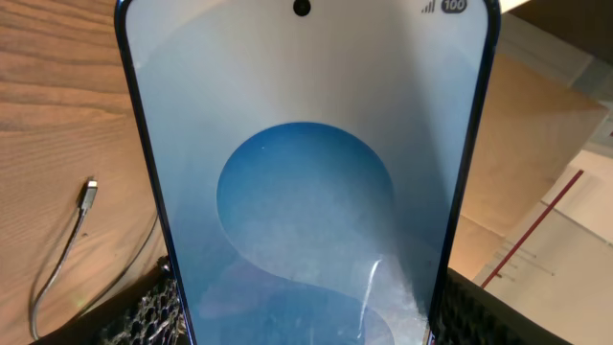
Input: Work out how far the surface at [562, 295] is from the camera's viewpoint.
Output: 247.0 centimeters.
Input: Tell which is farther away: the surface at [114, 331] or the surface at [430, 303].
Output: The surface at [430, 303].
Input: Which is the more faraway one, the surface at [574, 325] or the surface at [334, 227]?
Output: The surface at [574, 325].
